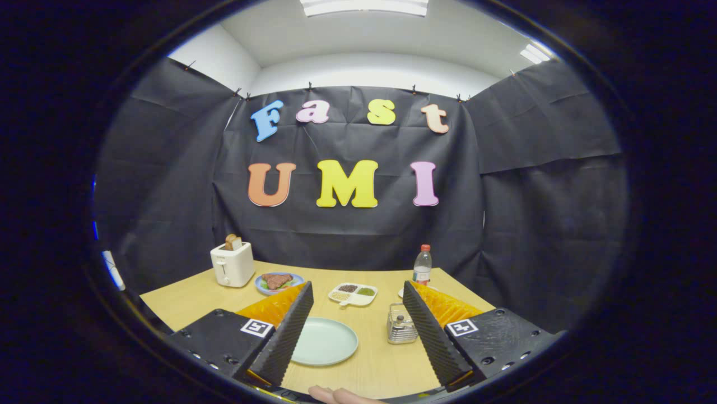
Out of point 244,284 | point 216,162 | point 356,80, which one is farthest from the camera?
point 356,80

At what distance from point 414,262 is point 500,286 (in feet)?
1.97

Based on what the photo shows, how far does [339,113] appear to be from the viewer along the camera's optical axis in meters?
1.04

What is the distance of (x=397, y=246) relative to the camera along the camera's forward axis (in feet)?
3.41

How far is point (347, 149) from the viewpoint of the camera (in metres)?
1.04

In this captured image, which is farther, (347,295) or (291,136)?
(291,136)

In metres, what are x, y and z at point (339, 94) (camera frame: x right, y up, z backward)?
(-0.174, 0.919, -1.040)

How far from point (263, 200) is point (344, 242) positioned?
22.65 inches

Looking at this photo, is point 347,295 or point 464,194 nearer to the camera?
point 347,295

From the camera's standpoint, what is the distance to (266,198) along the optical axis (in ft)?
3.22

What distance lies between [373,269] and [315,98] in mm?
1378

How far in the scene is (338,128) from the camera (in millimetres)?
1033

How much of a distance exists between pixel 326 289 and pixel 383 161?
0.85 meters

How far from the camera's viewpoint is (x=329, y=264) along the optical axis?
99.9 centimetres

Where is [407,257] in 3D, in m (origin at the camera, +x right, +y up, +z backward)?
(0.268, -0.356, -1.041)

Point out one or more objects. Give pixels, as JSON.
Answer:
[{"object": "counter", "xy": [185, 300]}]

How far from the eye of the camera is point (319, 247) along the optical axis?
100.1cm

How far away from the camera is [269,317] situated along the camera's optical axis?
2.88 inches
